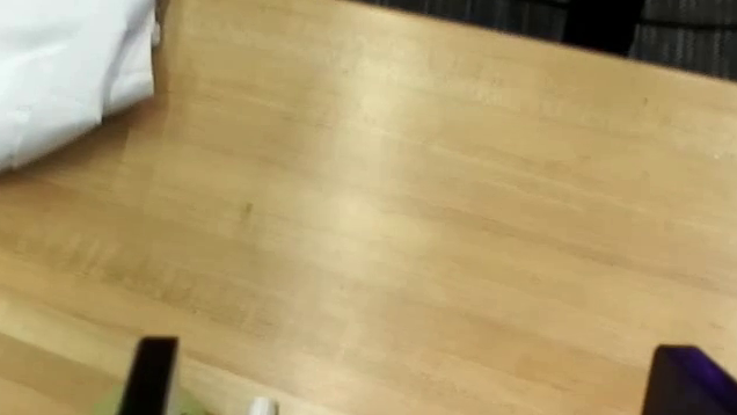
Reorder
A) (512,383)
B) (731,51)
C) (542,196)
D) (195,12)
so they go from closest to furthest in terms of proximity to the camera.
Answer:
(512,383) → (542,196) → (195,12) → (731,51)

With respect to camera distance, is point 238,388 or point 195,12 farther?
point 195,12

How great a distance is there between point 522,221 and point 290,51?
18.5 centimetres

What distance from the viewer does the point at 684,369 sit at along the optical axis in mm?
153

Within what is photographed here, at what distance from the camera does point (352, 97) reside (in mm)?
542

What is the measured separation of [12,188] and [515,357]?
1.105 feet

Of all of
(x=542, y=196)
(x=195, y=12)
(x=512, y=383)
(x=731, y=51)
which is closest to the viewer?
(x=512, y=383)

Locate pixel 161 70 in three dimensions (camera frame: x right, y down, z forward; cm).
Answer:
(-13.8, -9.2, 56.3)

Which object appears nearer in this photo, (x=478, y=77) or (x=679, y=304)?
(x=679, y=304)

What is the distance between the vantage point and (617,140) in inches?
20.35

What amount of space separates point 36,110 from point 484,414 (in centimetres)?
32.4

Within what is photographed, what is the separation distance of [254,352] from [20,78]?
0.232m

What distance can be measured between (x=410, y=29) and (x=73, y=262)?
260 mm

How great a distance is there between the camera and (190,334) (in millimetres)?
497

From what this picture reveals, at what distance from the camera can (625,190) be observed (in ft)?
1.658

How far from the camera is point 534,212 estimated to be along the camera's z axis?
1.658ft

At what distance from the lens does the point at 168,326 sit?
500mm

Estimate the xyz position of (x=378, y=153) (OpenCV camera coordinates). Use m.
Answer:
(0.005, -0.032, 0.528)

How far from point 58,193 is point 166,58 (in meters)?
0.115

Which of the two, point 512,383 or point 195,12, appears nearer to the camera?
point 512,383

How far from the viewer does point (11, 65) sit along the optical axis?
21.07 inches

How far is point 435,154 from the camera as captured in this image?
1.719 feet

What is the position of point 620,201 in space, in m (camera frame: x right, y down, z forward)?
(0.140, -0.002, 0.503)
